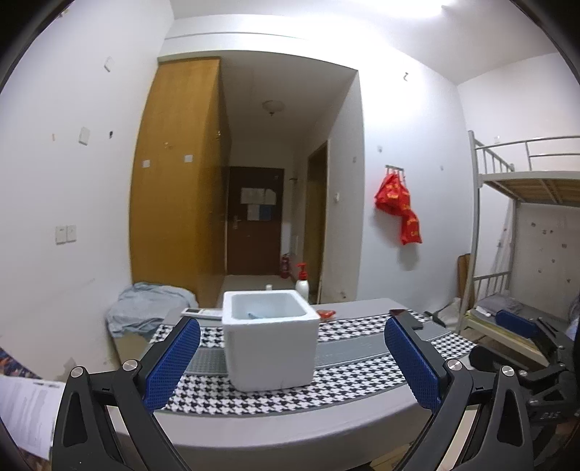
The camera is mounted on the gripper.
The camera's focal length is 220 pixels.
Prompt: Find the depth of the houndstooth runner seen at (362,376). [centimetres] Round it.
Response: Estimated at 43 cm.

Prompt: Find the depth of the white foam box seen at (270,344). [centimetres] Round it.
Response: Estimated at 37 cm.

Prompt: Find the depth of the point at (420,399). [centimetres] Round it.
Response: Estimated at 6 cm.

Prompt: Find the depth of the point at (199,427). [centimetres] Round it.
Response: Estimated at 26 cm.

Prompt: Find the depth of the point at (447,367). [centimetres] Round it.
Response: Estimated at 6 cm.

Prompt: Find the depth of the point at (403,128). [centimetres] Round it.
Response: Estimated at 166 cm.

